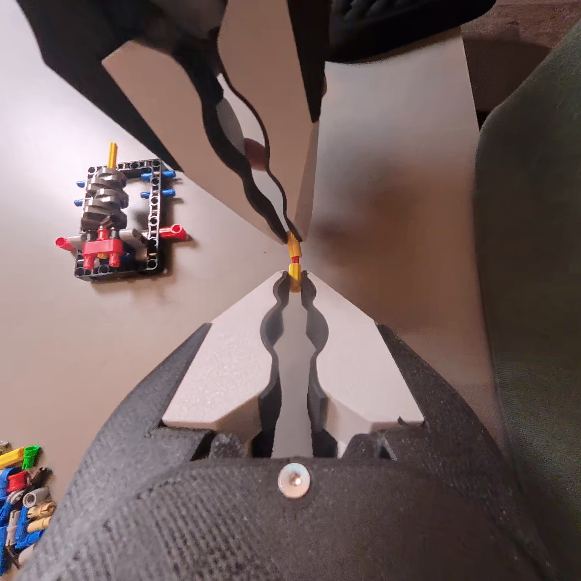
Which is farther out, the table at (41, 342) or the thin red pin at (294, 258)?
The table
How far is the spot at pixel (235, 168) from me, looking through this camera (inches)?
4.6 inches
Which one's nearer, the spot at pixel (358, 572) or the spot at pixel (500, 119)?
The spot at pixel (358, 572)
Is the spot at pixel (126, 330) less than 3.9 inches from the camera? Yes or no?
No
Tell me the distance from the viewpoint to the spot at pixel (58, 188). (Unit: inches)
8.3 inches
